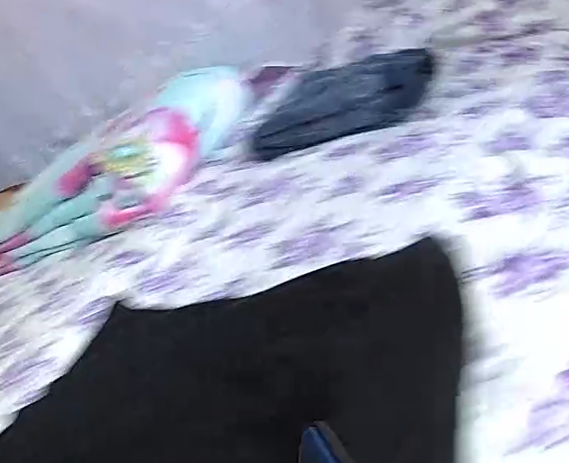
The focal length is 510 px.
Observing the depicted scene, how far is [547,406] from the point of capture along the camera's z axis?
0.178 metres

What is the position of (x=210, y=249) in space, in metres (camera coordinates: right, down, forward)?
(-0.073, 0.018, 0.499)

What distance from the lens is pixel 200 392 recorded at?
263 mm

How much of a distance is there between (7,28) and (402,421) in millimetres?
1164

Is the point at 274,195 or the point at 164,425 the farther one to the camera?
the point at 274,195

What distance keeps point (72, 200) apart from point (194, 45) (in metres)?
0.442

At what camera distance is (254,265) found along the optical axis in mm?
425

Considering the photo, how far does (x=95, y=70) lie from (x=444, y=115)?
79.1 cm

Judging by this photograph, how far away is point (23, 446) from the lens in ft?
0.926

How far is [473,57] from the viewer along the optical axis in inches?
24.93

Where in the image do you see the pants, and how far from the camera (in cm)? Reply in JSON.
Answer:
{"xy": [269, 396], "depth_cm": 23.8}

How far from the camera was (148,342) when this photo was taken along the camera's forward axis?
1.086 feet

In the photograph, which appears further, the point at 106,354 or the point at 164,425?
the point at 106,354

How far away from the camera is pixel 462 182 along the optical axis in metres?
0.384

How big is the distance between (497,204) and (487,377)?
0.165 metres

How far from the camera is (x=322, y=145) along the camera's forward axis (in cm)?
63.0

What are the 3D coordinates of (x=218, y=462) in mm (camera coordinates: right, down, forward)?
(-26, 105, 213)
